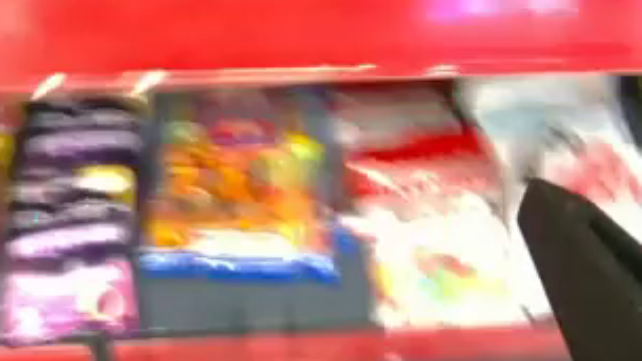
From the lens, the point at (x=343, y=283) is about 579 millimetres away.
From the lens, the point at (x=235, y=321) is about 556 millimetres away.
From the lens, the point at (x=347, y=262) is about 583 millimetres away.
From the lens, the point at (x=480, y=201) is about 608 millimetres away.
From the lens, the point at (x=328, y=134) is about 620 millimetres away.
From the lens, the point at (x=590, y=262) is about 111 millimetres away.
